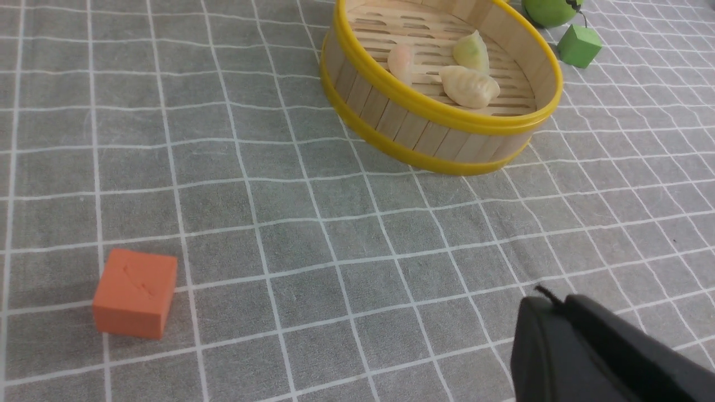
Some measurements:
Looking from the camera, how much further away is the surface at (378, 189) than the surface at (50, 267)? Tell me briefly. by 11.9cm
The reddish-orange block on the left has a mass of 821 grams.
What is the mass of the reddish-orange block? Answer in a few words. 821 grams
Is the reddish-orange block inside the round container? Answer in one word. No
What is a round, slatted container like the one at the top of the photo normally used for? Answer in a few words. Holding or steaming food
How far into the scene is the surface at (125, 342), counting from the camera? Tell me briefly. 29.0cm, roughly.
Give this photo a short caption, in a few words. Round container and blocks on grid surface
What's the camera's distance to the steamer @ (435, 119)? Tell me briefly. 40.5cm, roughly.
